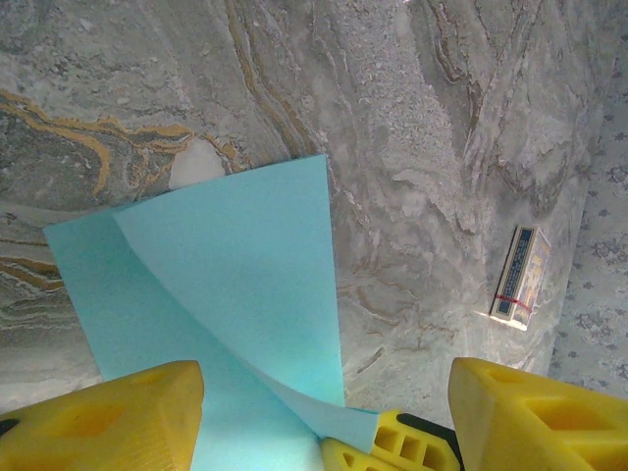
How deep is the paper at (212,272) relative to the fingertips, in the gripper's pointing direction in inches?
about 1.9 inches
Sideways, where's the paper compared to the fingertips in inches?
1.6 inches left
